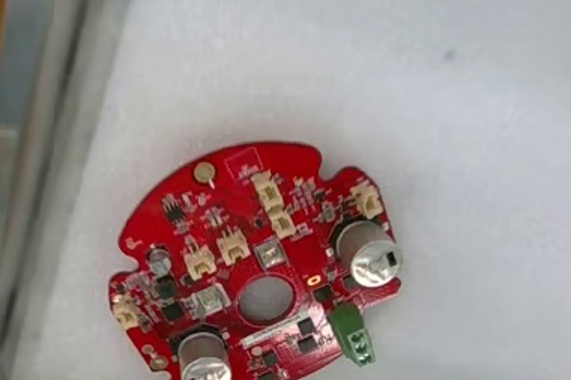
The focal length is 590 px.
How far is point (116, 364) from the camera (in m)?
0.206
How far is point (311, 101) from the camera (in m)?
0.180
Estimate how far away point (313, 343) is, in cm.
20.3
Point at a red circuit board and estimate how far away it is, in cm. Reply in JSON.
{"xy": [215, 226], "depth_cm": 17.7}
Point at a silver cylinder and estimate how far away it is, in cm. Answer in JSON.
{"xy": [203, 365], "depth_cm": 18.6}
